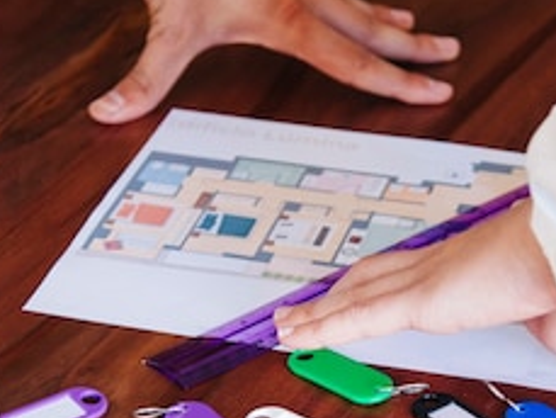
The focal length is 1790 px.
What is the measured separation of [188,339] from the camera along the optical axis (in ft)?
3.58

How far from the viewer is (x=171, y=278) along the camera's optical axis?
115 cm

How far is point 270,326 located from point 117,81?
346 mm

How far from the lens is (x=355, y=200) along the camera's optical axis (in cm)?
123

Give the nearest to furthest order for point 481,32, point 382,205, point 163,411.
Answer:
point 163,411 < point 382,205 < point 481,32

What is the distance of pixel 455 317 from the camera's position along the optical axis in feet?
3.39

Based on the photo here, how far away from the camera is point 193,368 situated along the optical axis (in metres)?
1.05

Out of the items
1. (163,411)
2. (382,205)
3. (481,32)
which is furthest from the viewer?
(481,32)

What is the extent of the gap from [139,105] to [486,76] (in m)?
0.27

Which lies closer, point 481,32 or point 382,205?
point 382,205

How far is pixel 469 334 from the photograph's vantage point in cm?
109

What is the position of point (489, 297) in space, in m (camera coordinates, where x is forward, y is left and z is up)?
(1.02, -0.12, -0.05)

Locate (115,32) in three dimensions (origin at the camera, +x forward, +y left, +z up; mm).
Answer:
(1442, 130, 141)

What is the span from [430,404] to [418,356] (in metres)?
0.05

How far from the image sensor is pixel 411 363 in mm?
1064

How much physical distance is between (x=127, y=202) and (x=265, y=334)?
0.63 ft

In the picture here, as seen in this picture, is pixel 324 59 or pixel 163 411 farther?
pixel 324 59

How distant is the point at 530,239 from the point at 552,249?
0.12 feet

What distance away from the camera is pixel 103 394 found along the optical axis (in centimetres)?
104

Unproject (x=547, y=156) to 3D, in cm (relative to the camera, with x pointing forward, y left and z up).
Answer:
(96, -14, 3)

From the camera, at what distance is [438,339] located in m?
1.08

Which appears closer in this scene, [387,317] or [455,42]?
[387,317]

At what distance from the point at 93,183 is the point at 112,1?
28 centimetres
